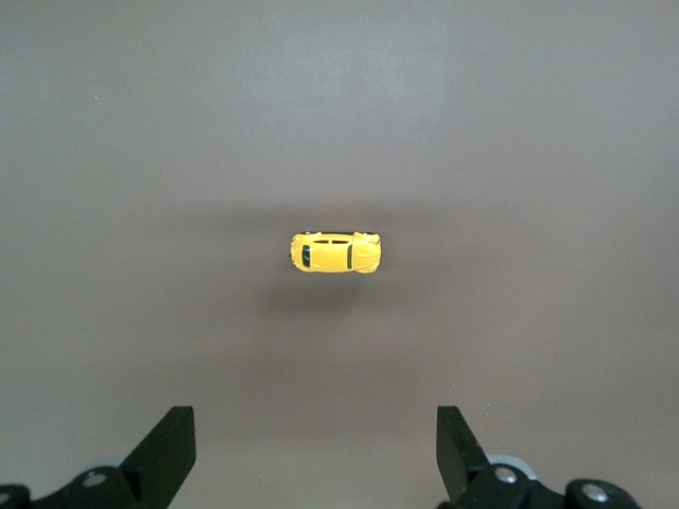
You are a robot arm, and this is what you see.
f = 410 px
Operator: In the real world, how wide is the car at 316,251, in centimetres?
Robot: 4.7
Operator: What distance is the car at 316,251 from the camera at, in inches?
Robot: 18.3
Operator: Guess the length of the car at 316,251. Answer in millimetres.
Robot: 105
